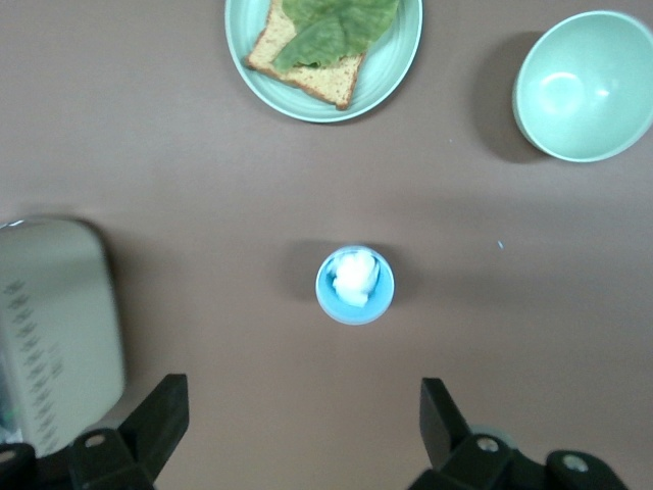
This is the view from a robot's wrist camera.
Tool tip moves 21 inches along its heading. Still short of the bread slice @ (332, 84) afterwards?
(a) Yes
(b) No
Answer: (b) No
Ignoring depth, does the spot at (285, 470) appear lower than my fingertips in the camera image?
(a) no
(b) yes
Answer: (b) yes
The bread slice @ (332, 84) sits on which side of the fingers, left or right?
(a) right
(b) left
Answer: (a) right
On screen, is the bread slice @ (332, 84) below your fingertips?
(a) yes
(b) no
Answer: (b) no
